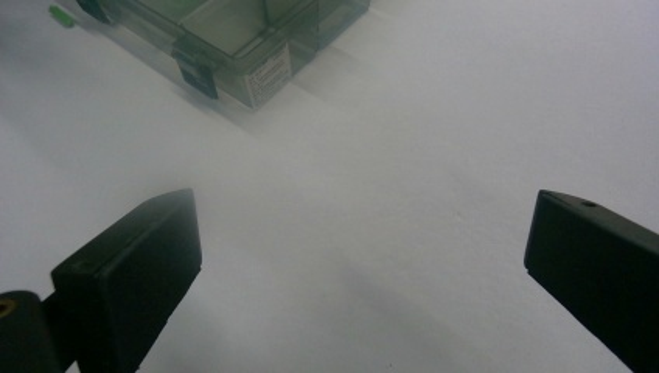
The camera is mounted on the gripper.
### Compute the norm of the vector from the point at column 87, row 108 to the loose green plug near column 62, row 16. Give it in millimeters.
95mm.

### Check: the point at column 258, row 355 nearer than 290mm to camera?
Yes.

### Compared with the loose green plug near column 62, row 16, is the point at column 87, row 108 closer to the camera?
Yes.

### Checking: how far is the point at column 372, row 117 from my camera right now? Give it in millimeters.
208mm.

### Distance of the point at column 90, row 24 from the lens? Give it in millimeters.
250mm.

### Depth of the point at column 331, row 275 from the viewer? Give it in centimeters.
16.5cm.

